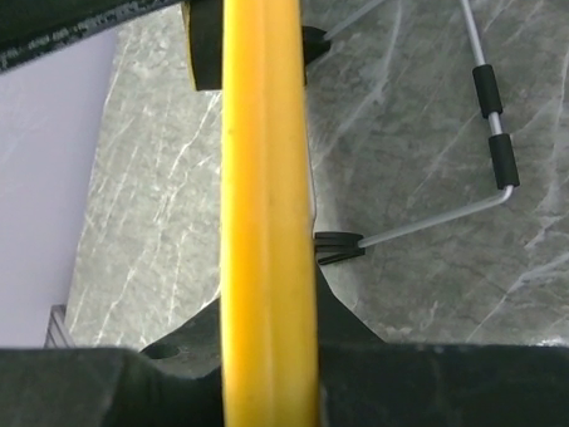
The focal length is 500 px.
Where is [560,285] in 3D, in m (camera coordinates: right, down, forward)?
(0.128, 0.034, 0.223)

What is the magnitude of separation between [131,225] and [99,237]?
0.336 ft

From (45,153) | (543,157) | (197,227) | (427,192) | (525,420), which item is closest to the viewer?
(525,420)

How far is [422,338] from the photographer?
0.915 feet

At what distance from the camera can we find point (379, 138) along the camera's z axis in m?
0.309

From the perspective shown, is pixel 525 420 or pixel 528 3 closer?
pixel 525 420

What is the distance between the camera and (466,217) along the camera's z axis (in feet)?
0.858

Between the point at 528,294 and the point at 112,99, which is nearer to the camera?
the point at 528,294

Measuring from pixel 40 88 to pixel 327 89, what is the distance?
0.473m

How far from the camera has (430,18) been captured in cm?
28.4

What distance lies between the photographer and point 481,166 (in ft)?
0.838

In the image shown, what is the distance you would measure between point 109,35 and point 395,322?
1.903 feet

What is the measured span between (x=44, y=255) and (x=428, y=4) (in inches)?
26.28

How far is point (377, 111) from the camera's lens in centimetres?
31.2

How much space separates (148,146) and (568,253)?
456 millimetres

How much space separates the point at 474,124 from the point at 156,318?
39.3cm

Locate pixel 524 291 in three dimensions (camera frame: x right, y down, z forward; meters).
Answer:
(0.117, 0.038, 0.236)

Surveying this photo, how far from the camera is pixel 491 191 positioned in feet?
0.822

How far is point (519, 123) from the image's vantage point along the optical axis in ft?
0.791

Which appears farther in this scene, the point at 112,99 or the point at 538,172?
the point at 112,99

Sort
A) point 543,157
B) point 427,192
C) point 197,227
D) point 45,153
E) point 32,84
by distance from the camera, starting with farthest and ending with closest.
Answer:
point 45,153 → point 32,84 → point 197,227 → point 427,192 → point 543,157

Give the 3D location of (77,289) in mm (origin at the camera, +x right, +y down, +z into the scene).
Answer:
(-295, 108, 719)

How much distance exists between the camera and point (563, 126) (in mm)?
224
